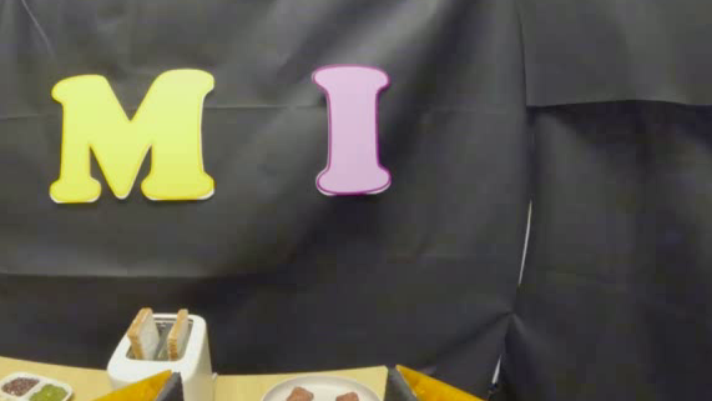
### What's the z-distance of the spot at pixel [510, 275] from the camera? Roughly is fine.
0.96 m

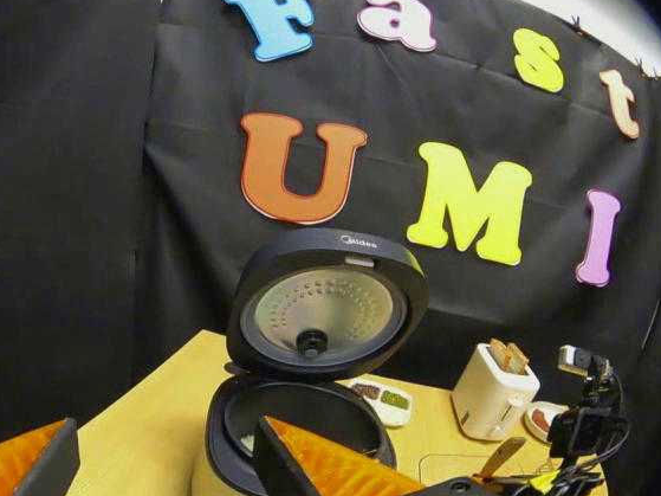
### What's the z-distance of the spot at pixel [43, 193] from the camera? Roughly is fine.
0.61 m

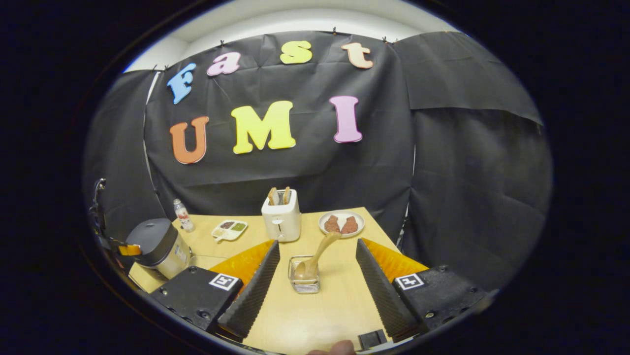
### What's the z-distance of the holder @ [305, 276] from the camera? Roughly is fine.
0.32 m

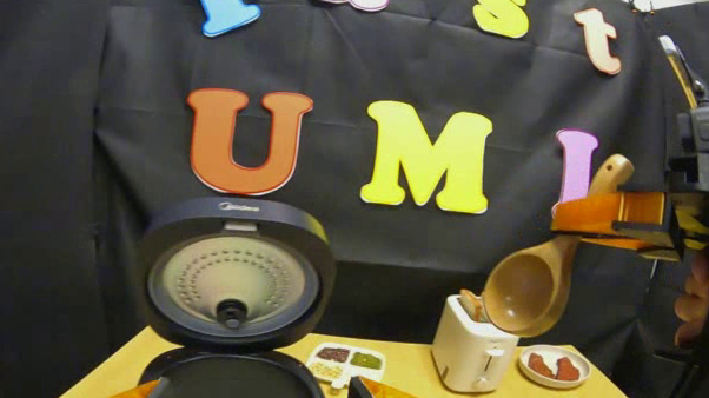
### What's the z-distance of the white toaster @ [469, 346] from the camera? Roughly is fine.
0.61 m

